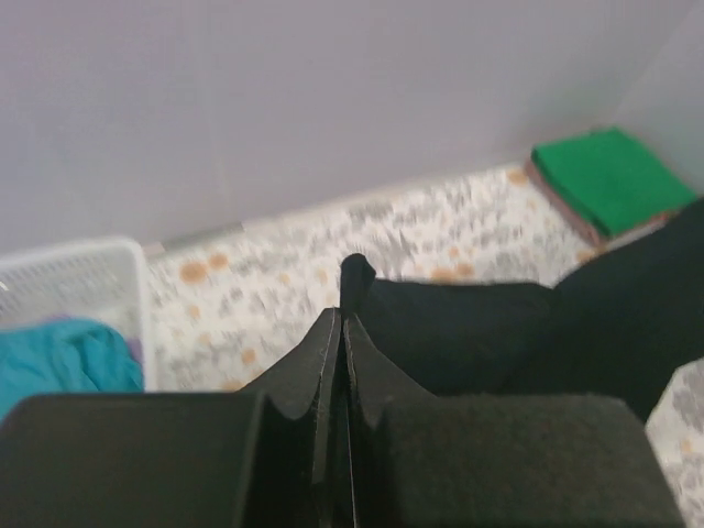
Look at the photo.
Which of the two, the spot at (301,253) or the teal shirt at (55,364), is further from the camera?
The spot at (301,253).
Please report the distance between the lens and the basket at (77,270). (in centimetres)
55.7 centimetres.
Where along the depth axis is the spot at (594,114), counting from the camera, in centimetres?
88.0 centimetres.
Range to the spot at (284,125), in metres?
0.593 metres.
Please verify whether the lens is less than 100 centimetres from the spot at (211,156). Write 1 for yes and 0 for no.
1
